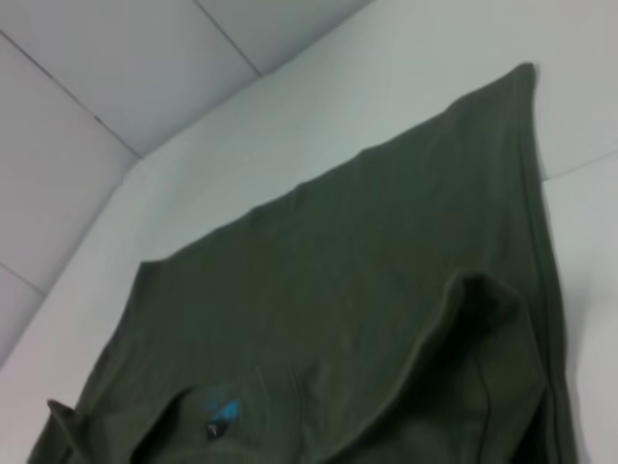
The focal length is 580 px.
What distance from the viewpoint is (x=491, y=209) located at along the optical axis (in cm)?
40.1

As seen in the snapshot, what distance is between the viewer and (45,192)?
1.079 metres

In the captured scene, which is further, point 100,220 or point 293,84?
point 100,220

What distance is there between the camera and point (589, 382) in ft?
0.908

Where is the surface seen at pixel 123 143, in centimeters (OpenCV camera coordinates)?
(-40.0, -18.9, 123.0)

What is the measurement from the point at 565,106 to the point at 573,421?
24.4 cm

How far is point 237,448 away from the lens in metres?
0.408

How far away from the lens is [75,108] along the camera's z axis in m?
1.164

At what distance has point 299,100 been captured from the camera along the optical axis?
2.707 feet

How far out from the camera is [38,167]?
3.537 ft

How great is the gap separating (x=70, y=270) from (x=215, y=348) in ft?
1.979

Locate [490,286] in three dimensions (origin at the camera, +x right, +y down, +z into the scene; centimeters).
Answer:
(9.1, 2.7, 30.5)

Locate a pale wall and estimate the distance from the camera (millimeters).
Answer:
(88,77), 1121 millimeters

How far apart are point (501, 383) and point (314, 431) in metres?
0.129

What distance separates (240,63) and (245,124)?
0.549ft

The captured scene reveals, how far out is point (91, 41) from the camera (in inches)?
41.62

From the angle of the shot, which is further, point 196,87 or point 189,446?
point 196,87

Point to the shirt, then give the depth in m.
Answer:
[338,270], 0.476 m

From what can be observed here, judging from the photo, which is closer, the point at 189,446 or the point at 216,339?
the point at 189,446
